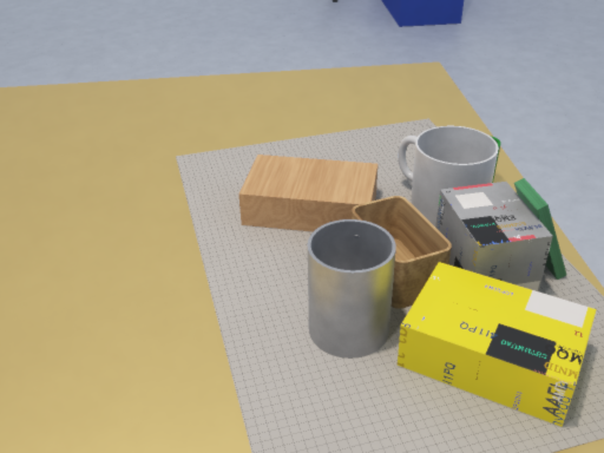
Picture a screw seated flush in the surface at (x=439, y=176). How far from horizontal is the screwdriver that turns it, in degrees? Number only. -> 1
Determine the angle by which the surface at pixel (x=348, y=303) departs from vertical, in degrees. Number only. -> 0
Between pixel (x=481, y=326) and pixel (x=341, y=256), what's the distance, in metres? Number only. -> 0.147
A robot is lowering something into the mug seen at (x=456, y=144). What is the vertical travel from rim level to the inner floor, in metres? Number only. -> 0.086
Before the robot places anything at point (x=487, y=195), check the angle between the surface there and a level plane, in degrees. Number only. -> 0
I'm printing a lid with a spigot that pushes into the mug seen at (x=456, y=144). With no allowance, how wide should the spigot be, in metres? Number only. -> 0.089
